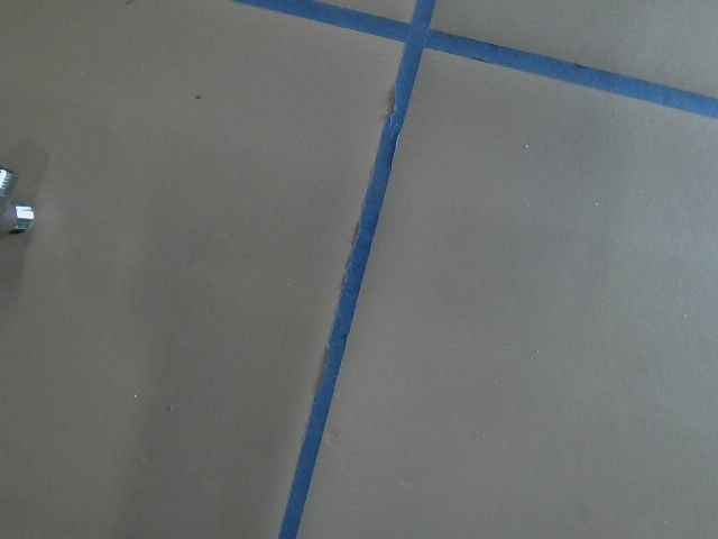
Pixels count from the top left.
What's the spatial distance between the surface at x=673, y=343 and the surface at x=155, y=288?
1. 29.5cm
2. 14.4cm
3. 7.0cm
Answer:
1.
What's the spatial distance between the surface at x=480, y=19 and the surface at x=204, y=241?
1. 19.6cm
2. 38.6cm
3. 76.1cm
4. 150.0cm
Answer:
1.
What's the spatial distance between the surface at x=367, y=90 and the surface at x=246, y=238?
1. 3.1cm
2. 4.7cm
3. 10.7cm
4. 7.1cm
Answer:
3.
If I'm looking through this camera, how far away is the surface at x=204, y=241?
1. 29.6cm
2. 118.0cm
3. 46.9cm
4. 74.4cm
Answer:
1.
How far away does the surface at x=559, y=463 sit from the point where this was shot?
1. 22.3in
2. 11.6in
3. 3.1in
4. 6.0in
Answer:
2.
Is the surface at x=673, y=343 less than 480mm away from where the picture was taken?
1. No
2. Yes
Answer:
2.
